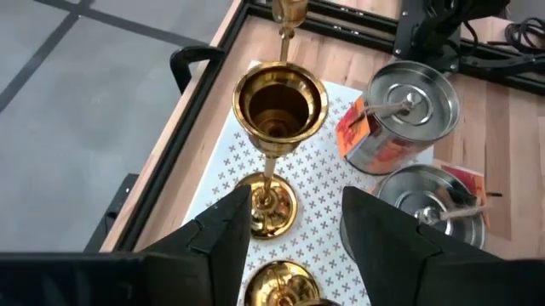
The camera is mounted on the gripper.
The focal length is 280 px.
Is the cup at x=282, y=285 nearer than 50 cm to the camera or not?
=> Yes.
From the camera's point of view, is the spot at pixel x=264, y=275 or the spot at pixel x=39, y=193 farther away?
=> spot at pixel x=39, y=193
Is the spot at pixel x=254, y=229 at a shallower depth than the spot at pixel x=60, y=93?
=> Yes.
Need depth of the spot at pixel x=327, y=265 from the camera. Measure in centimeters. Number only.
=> 25.5
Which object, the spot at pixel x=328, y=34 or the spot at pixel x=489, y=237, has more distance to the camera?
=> spot at pixel x=328, y=34
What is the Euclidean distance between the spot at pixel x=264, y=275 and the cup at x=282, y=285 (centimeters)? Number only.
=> 1.8
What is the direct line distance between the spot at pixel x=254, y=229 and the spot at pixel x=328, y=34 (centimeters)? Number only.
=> 45.9
